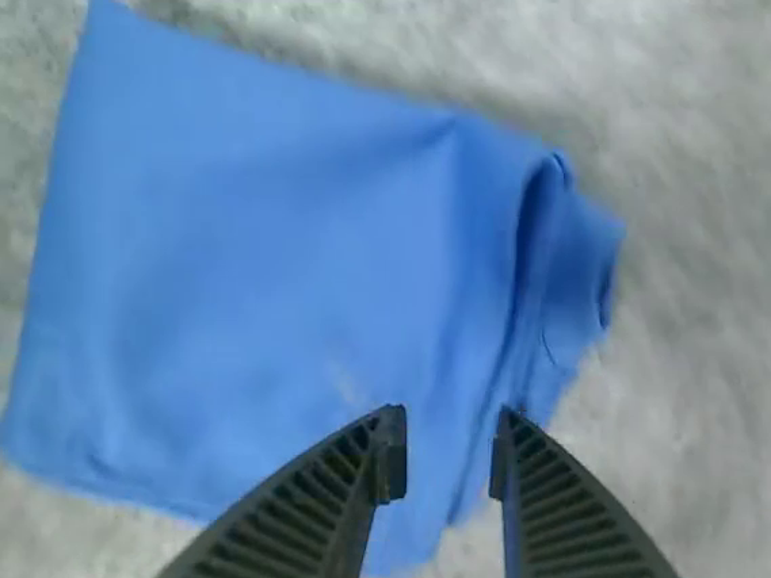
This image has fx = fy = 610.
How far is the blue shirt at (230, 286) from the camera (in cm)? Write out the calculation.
True size ≈ 17.9 cm
Opposite edges: (39, 230), (564, 385)
Apparent size = √((564 - 39)² + (385 - 230)²) = 547 px
Distance = focal length × true size / apparent size = 610 × 17.9 / 547 = 20.0 cm
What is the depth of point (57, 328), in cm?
19.4
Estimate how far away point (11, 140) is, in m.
0.200
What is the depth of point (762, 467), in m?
0.228
